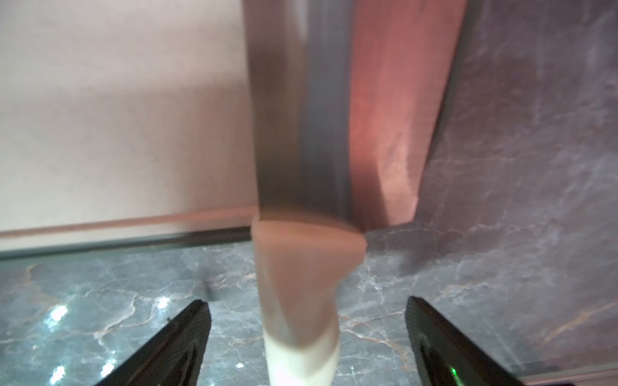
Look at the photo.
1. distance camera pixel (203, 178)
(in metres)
0.07 metres
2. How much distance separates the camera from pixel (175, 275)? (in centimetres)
10 centimetres
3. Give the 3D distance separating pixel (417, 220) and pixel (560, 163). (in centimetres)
6 centimetres
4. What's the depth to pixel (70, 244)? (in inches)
3 inches
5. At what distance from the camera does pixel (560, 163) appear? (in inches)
3 inches
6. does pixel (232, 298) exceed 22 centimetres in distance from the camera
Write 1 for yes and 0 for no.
0
